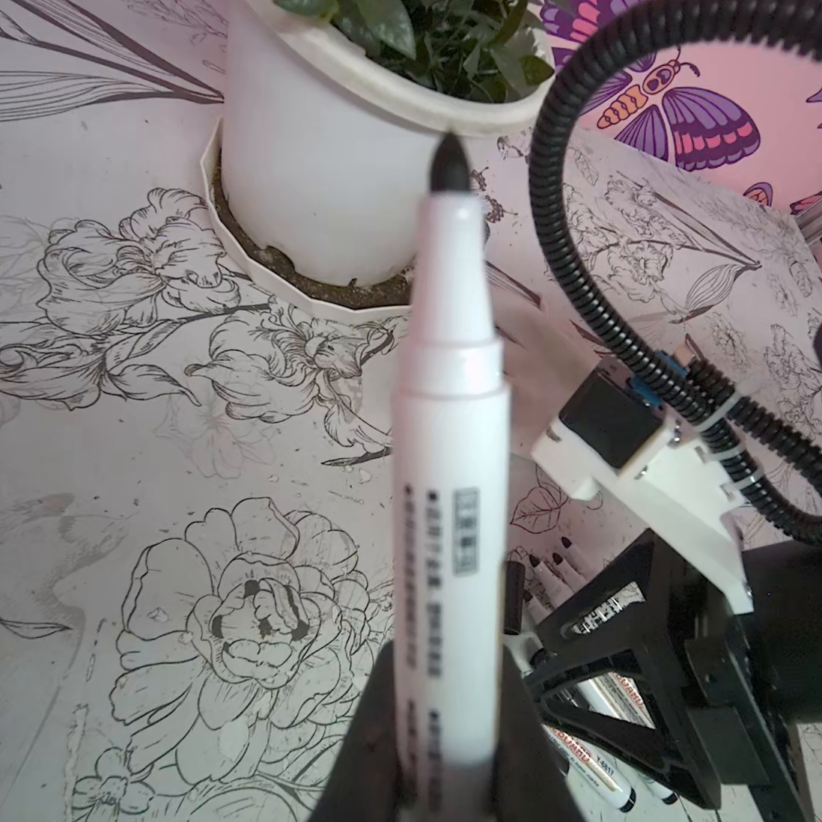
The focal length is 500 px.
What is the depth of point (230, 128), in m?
0.260
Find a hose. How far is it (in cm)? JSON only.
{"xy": [753, 10], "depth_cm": 9.7}
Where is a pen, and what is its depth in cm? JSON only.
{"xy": [454, 397], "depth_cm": 5.3}
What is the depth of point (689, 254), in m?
0.553
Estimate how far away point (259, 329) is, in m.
0.283
